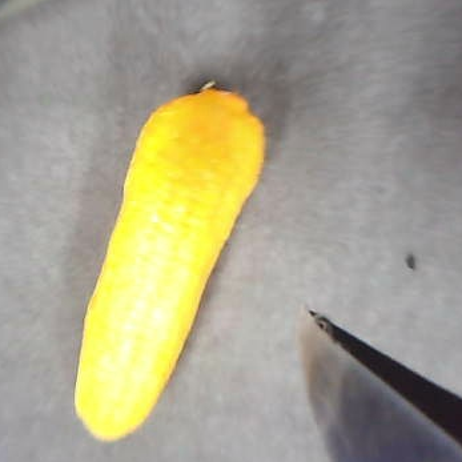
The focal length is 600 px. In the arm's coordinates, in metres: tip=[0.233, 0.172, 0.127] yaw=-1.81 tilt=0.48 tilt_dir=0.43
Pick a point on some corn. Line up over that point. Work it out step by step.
Corn: at (168, 250)
Spot straight below the gripper: (238, 285)
Gap right in the image ~ -0.019 m
Gap up in the image ~ 0.015 m
Image right, in the arm's axes = (cos(yaw), sin(yaw)) = (cos(-1.81), sin(-1.81)) = (-0.237, -0.972)
Image up, in the arm's axes = (-sin(yaw), cos(yaw)) = (0.972, -0.237)
Move = gap right * image right + gap up * image up = -0.019 * (-0.237, -0.972) + 0.015 * (0.972, -0.237) = (0.019, 0.015) m
Goal = tip + move = (0.233, 0.172) + (0.019, 0.015) = (0.252, 0.187) m
Length of the move = sqrt(0.019**2 + 0.015**2) = 0.024 m
Already lined up (within 0.02 m)? 0.024 >= 0.02, so no
